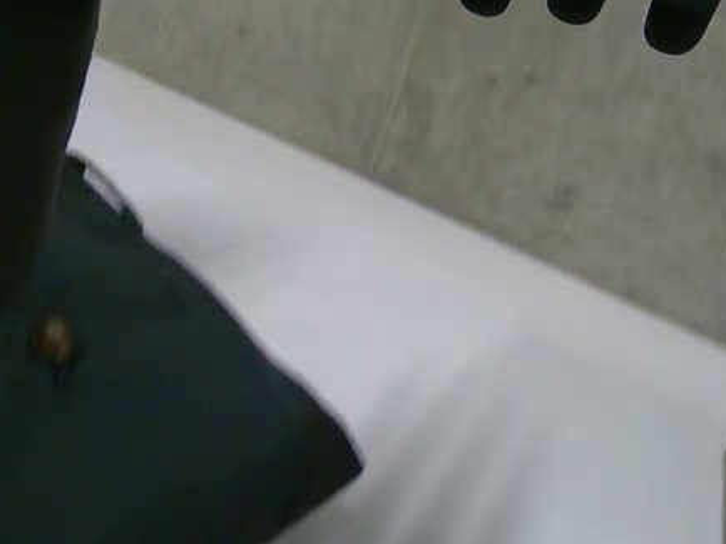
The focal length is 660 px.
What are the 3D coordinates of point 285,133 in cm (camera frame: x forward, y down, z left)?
(78.3, -16.6, 9.3)

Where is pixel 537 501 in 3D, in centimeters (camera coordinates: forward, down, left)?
(35.2, 12.1, -9.3)

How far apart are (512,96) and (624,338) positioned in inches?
10.24

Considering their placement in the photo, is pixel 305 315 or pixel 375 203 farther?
pixel 375 203

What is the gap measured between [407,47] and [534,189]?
200mm

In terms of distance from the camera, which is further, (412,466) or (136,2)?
(136,2)

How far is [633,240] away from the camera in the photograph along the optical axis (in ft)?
2.114

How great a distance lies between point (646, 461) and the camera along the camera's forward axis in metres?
0.415

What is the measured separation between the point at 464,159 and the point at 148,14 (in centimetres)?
45.1

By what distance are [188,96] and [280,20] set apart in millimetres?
165

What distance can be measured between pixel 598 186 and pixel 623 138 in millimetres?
52

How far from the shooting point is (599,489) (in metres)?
0.376

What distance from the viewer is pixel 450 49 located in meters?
0.669

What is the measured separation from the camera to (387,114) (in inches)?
28.35

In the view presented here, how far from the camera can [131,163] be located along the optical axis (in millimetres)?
583

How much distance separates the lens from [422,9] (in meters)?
0.669

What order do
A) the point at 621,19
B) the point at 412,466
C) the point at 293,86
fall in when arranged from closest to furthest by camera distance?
the point at 412,466
the point at 621,19
the point at 293,86

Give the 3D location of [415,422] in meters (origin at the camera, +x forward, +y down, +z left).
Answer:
(0.380, 0.086, -0.030)

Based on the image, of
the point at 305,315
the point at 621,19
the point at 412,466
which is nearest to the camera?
the point at 412,466

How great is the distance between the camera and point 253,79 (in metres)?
0.783

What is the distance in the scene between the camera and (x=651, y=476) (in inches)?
15.81

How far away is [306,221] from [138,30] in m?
0.437

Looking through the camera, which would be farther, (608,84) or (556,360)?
(608,84)
